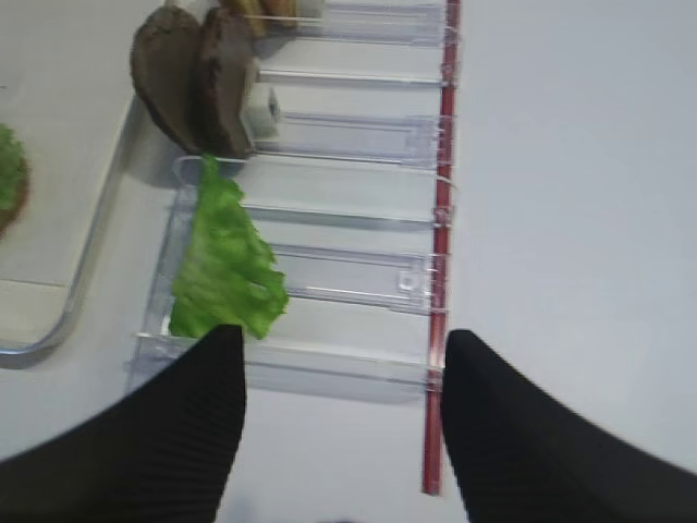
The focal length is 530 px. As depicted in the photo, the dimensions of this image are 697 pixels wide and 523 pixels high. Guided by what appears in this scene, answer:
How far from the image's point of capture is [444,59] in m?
0.41

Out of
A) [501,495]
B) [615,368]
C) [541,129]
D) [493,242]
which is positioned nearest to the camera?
[501,495]

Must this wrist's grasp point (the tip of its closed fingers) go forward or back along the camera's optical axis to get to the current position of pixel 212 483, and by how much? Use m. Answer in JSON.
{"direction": "back", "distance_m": 0.024}

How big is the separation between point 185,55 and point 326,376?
21.9 centimetres

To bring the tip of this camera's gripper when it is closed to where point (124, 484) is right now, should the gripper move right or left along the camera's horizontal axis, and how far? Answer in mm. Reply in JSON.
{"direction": "left", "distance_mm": 25}

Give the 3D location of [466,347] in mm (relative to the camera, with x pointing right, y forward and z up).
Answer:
(23, 107, -20)

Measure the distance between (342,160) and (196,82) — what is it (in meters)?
0.11

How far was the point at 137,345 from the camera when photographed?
33.6cm

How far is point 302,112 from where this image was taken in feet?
1.31

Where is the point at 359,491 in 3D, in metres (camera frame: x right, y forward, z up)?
(0.005, 0.295, -0.136)

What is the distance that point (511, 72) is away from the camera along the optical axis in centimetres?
40.1

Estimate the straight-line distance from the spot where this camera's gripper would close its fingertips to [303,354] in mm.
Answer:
210

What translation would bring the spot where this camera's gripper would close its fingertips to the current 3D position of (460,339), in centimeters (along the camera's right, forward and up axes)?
(2.3, -1.1, 0.5)

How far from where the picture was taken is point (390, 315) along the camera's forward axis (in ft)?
1.09

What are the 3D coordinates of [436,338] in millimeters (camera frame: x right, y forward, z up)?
(52, 325, -57)

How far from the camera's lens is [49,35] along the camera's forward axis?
0.44 meters

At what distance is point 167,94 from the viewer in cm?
32.1

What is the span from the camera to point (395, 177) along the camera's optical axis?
0.37 metres

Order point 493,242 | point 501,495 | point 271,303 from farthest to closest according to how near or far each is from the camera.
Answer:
point 493,242 > point 271,303 > point 501,495

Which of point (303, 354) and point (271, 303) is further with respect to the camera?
point (303, 354)

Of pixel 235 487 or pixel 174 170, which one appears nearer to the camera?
pixel 235 487

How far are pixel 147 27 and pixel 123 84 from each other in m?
0.11

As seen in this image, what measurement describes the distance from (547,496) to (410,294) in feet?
0.89

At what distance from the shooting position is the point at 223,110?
328 mm

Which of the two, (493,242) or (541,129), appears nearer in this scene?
(493,242)

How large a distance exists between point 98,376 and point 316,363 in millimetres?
135

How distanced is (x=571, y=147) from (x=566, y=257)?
84mm
